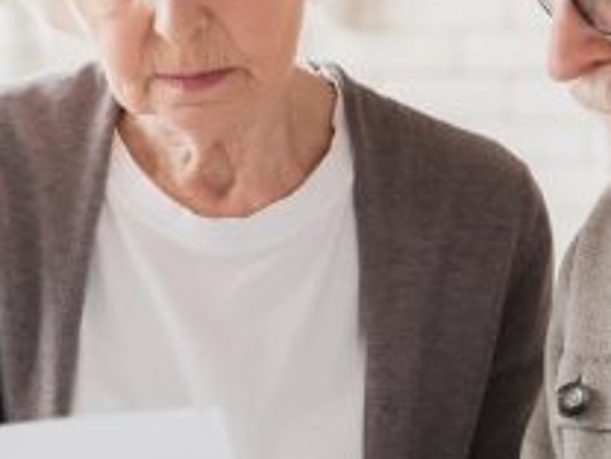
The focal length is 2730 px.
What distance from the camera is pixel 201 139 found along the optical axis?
2.25 m

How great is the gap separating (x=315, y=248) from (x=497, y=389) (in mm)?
191

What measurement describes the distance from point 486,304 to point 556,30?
473 millimetres

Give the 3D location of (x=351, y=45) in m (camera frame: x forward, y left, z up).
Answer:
(4.89, -0.08, 0.33)

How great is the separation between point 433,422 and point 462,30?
8.76ft

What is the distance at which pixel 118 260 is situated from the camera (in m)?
2.25

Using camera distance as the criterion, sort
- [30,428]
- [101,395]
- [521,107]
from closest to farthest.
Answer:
[30,428], [101,395], [521,107]

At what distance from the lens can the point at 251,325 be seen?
2243 millimetres

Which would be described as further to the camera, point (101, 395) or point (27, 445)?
point (101, 395)

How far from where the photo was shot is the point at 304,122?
7.53 feet

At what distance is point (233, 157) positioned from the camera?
7.43 feet

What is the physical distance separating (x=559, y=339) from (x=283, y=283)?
1.19 ft

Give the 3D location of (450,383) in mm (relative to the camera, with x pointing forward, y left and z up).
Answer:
(2203, -117, -125)

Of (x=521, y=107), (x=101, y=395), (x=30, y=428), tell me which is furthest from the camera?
(x=521, y=107)

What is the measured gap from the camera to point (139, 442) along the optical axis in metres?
1.57

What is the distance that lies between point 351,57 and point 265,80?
271 cm

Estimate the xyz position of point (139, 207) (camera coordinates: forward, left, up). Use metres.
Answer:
(2.25, 0.14, 0.02)

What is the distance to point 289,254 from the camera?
2252 millimetres

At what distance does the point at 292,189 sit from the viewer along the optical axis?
7.45 ft

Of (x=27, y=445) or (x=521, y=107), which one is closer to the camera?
(x=27, y=445)

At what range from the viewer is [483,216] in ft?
7.35

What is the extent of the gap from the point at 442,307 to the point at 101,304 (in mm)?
279
